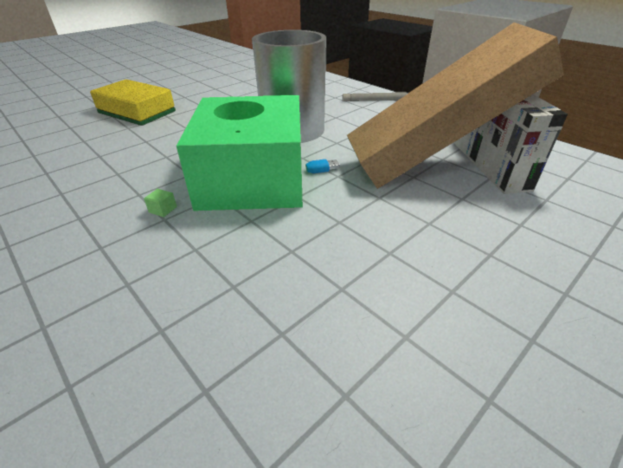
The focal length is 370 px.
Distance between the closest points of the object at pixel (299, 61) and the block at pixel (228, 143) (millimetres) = 21 mm
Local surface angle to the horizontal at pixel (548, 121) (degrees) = 90 deg
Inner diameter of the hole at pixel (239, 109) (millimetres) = 49 mm
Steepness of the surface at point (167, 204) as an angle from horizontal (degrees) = 90 deg
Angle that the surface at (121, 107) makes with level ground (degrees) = 90 deg
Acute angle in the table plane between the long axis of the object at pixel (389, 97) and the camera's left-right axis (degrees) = 2 deg
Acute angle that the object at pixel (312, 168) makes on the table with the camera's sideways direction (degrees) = 14 deg
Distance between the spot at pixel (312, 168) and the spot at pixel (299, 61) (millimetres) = 114 mm
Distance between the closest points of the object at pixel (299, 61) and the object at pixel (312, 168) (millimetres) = 61 mm
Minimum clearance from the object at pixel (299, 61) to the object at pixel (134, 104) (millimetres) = 143 mm
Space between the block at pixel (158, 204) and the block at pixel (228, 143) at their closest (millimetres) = 16 mm
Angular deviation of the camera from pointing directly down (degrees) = 50 deg
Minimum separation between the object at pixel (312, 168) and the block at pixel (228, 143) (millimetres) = 5 mm
